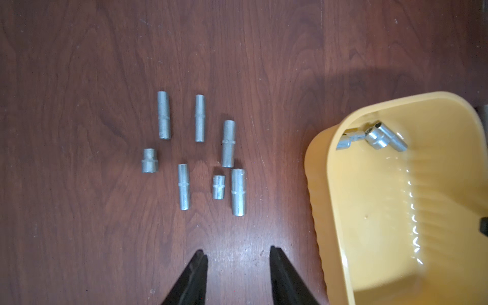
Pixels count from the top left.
- With x growing to the right, is centre_x minus the slim socket at (163, 98)'s x greater than zero?
= yes
- Quick one, camera's view: which side of the slim socket at (163, 98) is farther from the gripper, right or left?
= left
